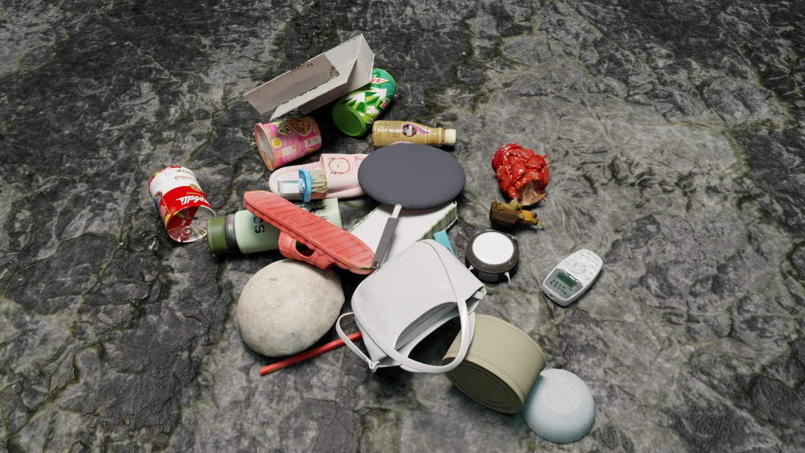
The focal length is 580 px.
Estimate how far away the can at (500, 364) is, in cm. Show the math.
Edge pixels: (453, 340), (534, 383)
Physical span across the line of sight ≈ 12.8 cm
Span in pixels = √((534 - 453)² + (383 - 340)²) = 92 px
Depth = focal length × physical span / span in pixels = 580 × 12.8 / 92 = 80.7 cm
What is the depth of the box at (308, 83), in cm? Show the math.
Edge pixels: (258, 112), (374, 53)
Physical span across the line of sight ≈ 25.5 cm
Span in pixels = √((374 - 258)² + (112 - 53)²) = 130 px
Depth = focal length × physical span / span in pixels = 580 × 25.5 / 130 = 113.8 cm
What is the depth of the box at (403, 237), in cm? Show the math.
Edge pixels: (368, 246), (455, 201)
Physical span across the line of sight ≈ 17.2 cm
Span in pixels = √((455 - 368)² + (246 - 201)²) = 98 px
Depth = focal length × physical span / span in pixels = 580 × 17.2 / 98 = 101.8 cm
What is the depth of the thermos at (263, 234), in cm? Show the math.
Edge pixels: (206, 236), (341, 219)
Physical span across the line of sight ≈ 23.8 cm
Span in pixels = √((341 - 206)² + (236 - 219)²) = 136 px
Depth = focal length × physical span / span in pixels = 580 × 23.8 / 136 = 101.5 cm
